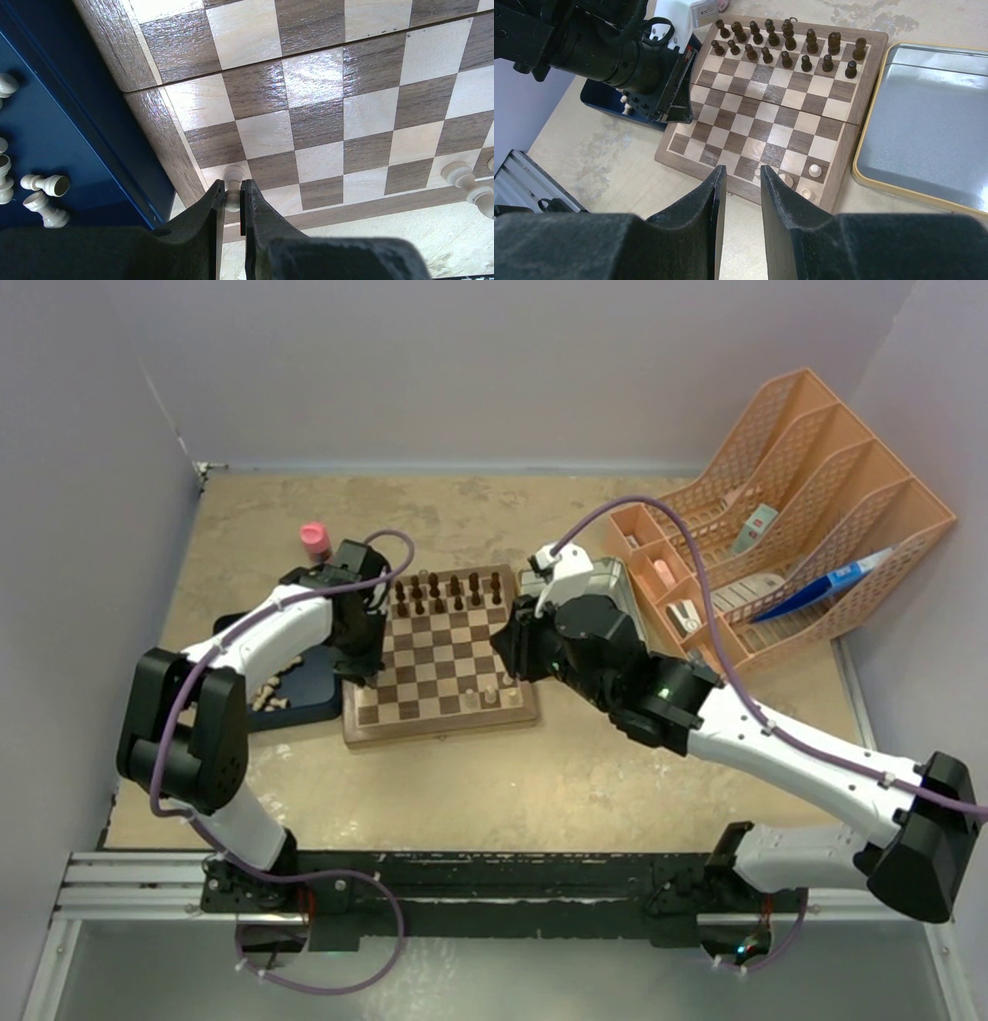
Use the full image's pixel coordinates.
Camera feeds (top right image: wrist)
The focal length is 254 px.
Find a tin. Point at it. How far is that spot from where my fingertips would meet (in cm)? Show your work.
Where the fingertips would meet: pixel (743, 169), depth ≈ 15.0 cm
Tin: pixel (925, 111), depth ≈ 33.4 cm
Ahead = object depth − fingertip depth = 33.4 − 15.0 = 18.4 cm
Right of the fingertips ≈ 24.1 cm
Down from the fingertips ≈ -5.9 cm
Total distance = √(ahead² + right² + down²) = √(18.4² + 24.1² + (-5.9)²) = 30.9 cm
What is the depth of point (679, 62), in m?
0.286
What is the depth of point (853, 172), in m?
0.317
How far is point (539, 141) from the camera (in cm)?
55.4
